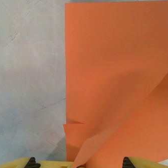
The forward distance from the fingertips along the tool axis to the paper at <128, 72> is 57 mm.
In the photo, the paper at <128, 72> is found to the right of the gripper.
